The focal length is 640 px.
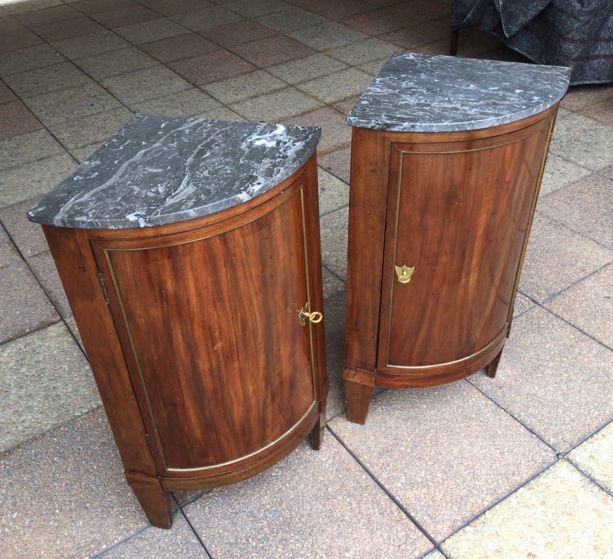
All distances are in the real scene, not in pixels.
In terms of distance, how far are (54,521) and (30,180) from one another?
7.56 ft

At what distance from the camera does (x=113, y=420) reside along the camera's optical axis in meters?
1.63

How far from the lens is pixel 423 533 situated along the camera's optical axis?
1.83 m

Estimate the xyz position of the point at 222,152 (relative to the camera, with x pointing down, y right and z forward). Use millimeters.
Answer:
(-304, -202, 1526)

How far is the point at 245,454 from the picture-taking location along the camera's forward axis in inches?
69.6

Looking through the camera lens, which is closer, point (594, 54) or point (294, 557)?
point (294, 557)

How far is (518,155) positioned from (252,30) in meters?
4.51

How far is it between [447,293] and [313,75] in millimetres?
3318

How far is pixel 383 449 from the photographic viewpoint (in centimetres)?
208

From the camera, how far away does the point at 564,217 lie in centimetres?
315

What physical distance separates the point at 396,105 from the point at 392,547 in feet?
3.99

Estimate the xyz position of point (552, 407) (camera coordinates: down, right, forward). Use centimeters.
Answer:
(44, 85, 220)

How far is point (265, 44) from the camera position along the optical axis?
536 cm

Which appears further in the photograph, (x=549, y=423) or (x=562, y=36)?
(x=562, y=36)

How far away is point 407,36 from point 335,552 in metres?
4.59

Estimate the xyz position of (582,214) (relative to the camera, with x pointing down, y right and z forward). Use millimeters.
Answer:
(-326, 1379, 3172)

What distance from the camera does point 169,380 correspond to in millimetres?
1546

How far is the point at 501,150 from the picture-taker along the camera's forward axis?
5.32 ft

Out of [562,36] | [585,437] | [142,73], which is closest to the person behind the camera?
[585,437]

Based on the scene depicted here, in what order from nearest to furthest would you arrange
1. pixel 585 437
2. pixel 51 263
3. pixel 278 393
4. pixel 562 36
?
pixel 278 393, pixel 585 437, pixel 51 263, pixel 562 36

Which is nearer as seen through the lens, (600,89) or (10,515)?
(10,515)

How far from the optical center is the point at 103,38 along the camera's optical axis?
5.68 meters

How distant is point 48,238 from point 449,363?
1264 mm
